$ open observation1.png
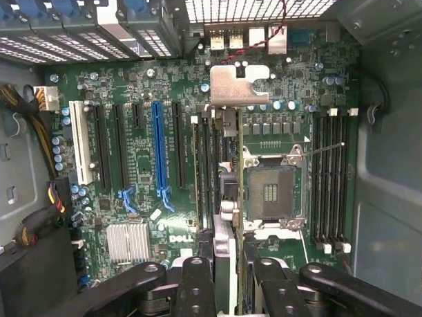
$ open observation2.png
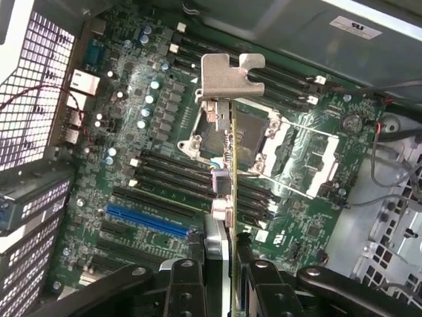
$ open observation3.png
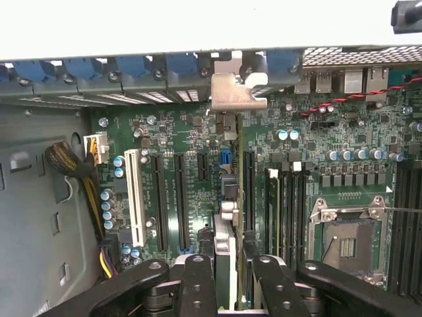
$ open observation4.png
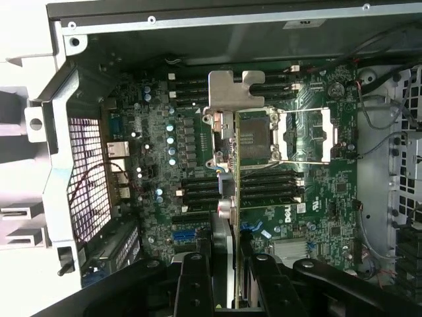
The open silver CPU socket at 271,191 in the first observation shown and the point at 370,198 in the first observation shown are 0.096m apart.
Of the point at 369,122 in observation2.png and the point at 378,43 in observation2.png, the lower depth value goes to the point at 378,43 in observation2.png.
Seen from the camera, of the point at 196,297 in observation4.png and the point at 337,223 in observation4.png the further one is the point at 337,223 in observation4.png.
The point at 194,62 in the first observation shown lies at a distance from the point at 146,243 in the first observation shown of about 0.198m.
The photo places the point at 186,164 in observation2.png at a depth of 0.303m.
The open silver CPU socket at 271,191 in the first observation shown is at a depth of 0.292m.
